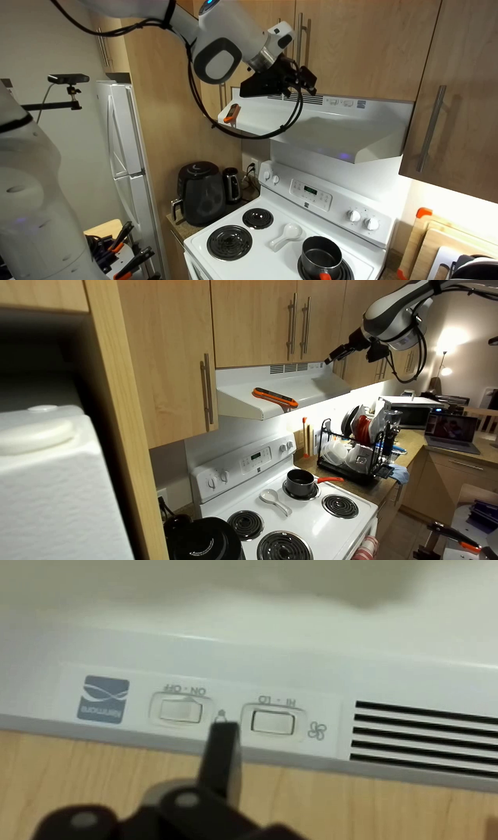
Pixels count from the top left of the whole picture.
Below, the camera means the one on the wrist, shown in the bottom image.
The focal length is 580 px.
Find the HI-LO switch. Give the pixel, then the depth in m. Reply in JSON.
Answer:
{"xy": [273, 721], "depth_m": 0.285}

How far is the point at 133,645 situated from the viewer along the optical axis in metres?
0.301

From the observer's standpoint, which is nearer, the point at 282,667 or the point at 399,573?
the point at 399,573

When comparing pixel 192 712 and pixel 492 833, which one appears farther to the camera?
pixel 192 712

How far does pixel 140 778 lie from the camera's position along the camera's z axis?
0.274 meters

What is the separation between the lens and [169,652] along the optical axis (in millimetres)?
298

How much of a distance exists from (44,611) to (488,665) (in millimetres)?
226

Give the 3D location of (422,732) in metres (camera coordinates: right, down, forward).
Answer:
(0.085, 0.016, 0.277)

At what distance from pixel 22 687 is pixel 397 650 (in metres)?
0.189

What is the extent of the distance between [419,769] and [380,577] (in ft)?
0.306

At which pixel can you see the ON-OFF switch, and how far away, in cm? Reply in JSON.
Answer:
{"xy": [180, 710], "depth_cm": 29.0}

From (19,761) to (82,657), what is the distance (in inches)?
2.33

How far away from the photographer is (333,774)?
10.52 inches

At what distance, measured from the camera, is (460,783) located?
269mm

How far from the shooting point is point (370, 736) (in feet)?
0.915

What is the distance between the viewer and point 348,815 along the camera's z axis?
26.1 cm

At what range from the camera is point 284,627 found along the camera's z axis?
0.283 m

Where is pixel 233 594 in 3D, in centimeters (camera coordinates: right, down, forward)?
(-0.7, -5.0, 27.2)
